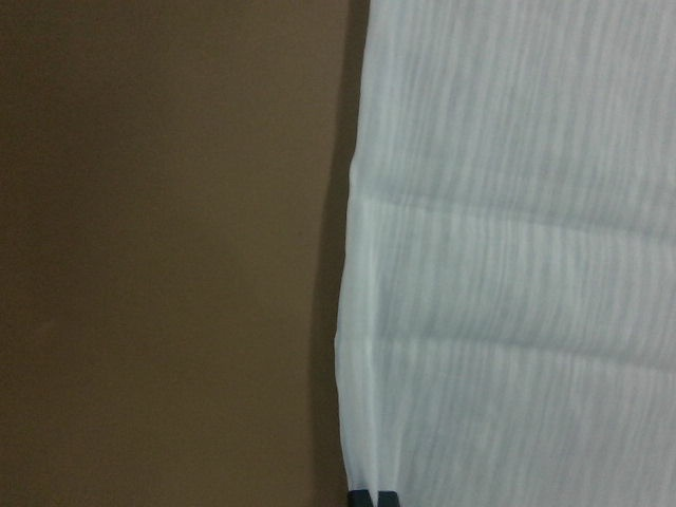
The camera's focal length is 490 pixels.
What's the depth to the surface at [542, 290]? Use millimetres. That's 161 millimetres.
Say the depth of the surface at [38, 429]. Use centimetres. I'd estimate 15.6 centimetres.
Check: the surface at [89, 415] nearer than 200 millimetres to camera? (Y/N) Y
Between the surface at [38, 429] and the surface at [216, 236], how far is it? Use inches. Somewhere around 3.3 inches.
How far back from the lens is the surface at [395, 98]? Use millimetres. That's 157 millimetres.
